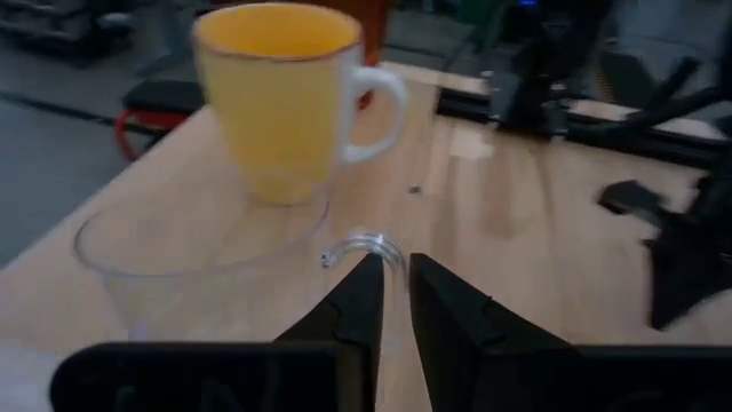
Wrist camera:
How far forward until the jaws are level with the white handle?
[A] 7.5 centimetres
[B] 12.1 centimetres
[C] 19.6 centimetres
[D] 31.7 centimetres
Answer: [B] 12.1 centimetres
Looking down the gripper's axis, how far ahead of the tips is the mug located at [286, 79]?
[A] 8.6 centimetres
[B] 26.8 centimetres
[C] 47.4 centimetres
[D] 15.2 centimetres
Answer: [A] 8.6 centimetres
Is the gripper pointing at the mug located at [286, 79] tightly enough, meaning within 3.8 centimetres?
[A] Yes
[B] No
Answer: [B] No
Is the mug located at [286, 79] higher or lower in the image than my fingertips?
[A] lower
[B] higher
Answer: [B] higher
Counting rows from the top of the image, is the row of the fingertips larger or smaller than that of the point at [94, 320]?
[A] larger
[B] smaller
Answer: [B] smaller
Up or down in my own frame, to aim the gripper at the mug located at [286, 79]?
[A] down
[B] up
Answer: [B] up
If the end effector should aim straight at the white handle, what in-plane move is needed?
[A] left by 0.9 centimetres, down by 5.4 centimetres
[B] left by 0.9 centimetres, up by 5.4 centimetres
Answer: [B] left by 0.9 centimetres, up by 5.4 centimetres
